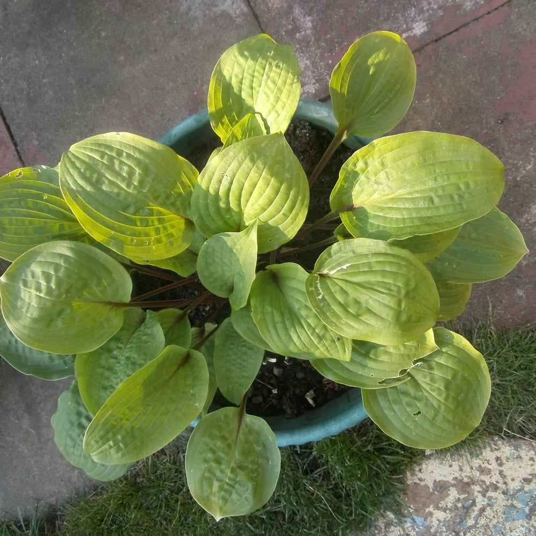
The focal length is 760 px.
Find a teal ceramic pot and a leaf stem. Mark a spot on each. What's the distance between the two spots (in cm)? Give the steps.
Teal ceramic pot: at (351, 399), depth ≈ 92.9 cm
Leaf stem: at (327, 155), depth ≈ 88.9 cm
Gap across the image ≈ 29.2 cm
Depth gap = 92.9 - 88.9 = 4.0 cm
Distance = sqrt(gap across the image^2 + depth gap^2) = sqrt(29.2^2 + 4.0^2) = 29.5 cm
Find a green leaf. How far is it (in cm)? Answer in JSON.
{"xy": [417, 185], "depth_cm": 74.0}
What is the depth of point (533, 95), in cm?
110.1
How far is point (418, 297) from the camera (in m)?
0.728
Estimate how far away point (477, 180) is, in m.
0.725
